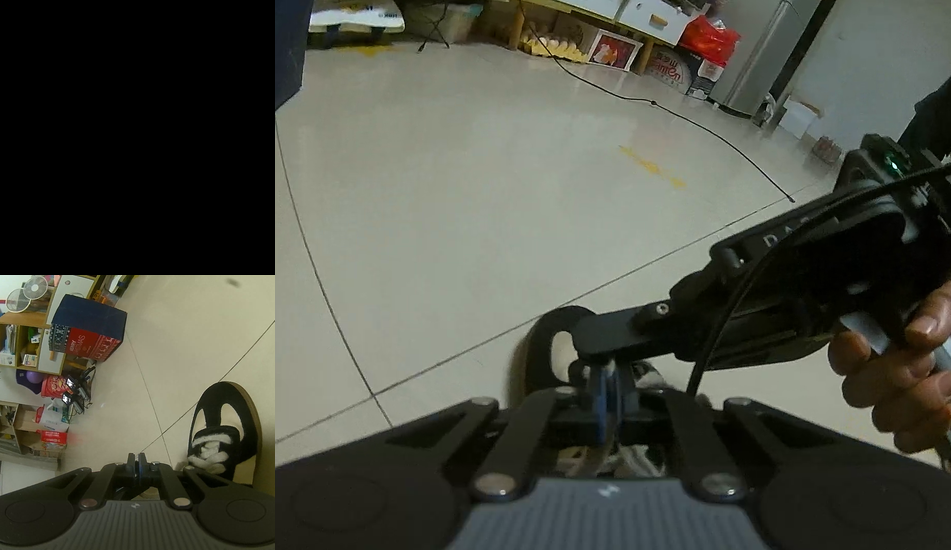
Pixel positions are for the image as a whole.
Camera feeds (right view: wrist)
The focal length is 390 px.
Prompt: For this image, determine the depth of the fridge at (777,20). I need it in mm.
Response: The camera is 1628 mm from the fridge at (777,20).

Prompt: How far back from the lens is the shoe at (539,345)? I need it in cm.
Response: Around 26.0 cm.

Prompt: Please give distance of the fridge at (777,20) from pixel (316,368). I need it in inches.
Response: Estimated: 91.4 in.

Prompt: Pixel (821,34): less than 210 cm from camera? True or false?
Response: False.

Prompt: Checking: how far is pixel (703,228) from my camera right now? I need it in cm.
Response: Around 62.4 cm.

